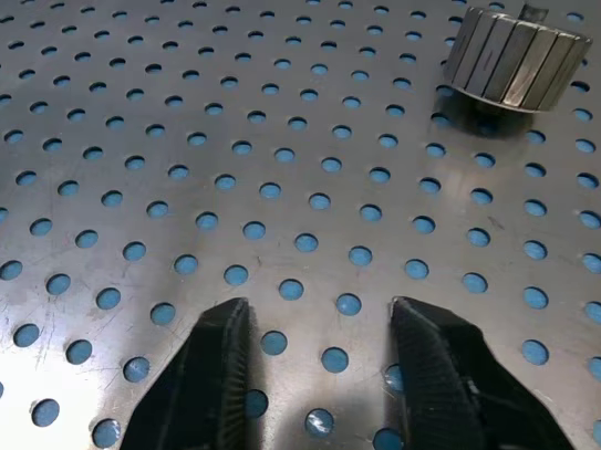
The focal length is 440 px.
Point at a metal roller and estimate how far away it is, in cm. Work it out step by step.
Pixel: (511, 63)
Edge pixels: (458, 33), (570, 78)
Size in the image = √((570 - 458)² + (78 - 33)²) = 121 px
Physical size ≈ 3.5 cm
Distance = focal length · physical size / size in the image = 440 · 3.5 / 121 = 12.7 cm
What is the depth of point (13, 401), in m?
0.099
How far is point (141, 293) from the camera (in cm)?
11.1
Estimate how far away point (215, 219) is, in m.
0.124
